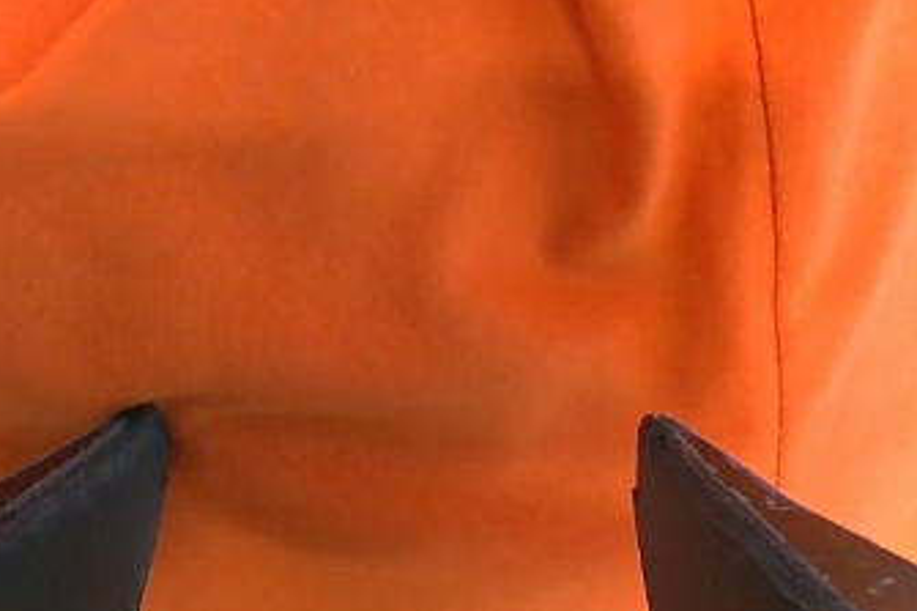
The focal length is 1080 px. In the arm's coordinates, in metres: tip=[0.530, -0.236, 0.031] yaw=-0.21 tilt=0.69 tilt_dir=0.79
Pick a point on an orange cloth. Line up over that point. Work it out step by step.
Orange cloth: pixel (411, 67)
Spot straight below the gripper: (379, 422)
Gap right in the picture ≈ 0.006 m
Gap up in the picture ≈ 0.049 m
Picture right, in the arm's axes = (cos(yaw), sin(yaw)) = (cos(-0.21), sin(-0.21)) = (0.978, -0.208)
Picture up, in the arm's axes = (-sin(yaw), cos(yaw)) = (0.208, 0.978)
Move = gap right · picture right + gap up · picture up = 0.006 · (0.978, -0.208) + 0.049 · (0.208, 0.978) = (0.016, 0.047) m
Goal = tip + move = (0.530, -0.236) + (0.016, 0.047) = (0.546, -0.189) m
Distance to move = √(0.016² + 0.047²) = 0.050 m
Lined up before the move (within 0.02 m)? 0.050 ≥ 0.02, so no
